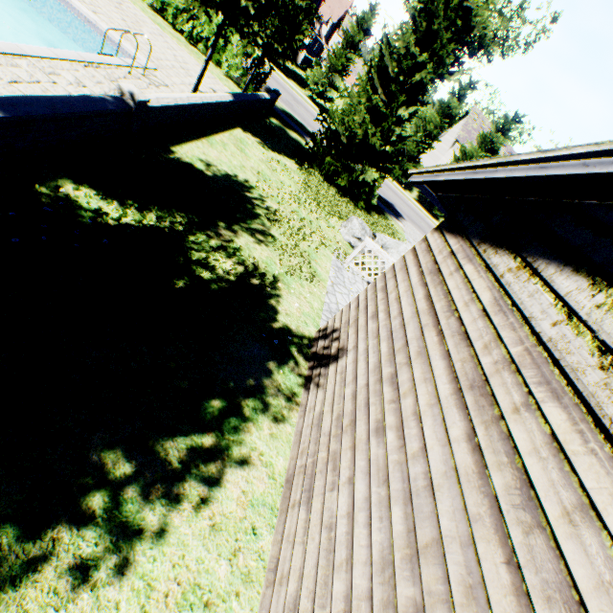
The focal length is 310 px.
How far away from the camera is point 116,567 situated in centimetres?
273

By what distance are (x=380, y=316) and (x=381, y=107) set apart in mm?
12935

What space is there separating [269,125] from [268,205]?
830 cm

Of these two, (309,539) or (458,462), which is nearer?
(458,462)

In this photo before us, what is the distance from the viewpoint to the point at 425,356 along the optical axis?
3.41 meters

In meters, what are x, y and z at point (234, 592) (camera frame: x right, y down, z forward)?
(-0.74, 2.94, 3.15)

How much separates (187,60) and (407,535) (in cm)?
1755

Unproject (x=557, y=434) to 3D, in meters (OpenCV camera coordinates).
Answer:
(1.61, 0.82, 1.96)

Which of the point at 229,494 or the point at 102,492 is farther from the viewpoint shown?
the point at 229,494

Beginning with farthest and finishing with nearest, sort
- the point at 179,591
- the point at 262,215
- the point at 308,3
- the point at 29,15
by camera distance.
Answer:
the point at 308,3, the point at 29,15, the point at 262,215, the point at 179,591

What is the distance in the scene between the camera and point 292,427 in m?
4.88

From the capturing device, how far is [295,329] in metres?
6.49

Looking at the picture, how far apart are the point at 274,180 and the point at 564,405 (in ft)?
35.4

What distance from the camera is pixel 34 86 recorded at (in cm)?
598

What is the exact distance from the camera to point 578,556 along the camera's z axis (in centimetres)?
157

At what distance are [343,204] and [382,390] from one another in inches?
496

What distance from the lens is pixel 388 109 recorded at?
44.6 feet

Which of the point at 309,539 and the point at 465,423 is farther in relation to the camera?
the point at 309,539

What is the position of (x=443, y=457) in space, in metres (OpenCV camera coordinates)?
(1.13, 1.24, 2.51)

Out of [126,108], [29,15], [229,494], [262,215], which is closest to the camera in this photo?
[229,494]

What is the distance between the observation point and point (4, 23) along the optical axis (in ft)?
30.0

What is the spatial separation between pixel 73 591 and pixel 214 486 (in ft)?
4.62

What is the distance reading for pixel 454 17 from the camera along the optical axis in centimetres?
1083
